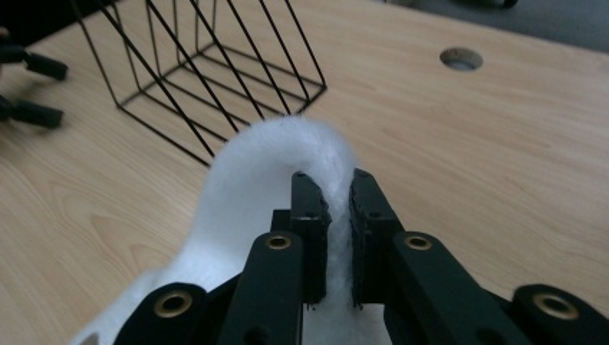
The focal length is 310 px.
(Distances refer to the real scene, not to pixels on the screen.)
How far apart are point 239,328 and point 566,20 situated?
1971mm

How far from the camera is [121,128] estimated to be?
0.346 meters

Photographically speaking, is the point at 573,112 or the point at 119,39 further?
the point at 119,39

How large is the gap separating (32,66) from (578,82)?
635 millimetres

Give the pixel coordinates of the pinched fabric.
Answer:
(283, 153)

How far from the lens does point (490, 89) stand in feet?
1.114

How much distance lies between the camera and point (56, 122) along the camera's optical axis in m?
0.340

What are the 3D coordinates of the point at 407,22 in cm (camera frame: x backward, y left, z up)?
(-43.5, -14.5, 21.0)

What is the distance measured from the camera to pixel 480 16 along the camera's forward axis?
150.2cm

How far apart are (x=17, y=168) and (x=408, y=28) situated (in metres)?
0.492

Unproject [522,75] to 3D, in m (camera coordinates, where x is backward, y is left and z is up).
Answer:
(-0.351, -0.247, 0.110)

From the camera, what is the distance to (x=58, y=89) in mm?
400

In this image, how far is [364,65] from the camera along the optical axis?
15.02 inches

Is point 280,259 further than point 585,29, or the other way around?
point 585,29

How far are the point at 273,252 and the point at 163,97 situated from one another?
36.4 cm

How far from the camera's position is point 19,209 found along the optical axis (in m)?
0.288

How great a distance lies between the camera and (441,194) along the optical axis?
266 mm

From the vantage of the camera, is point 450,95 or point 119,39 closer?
point 450,95
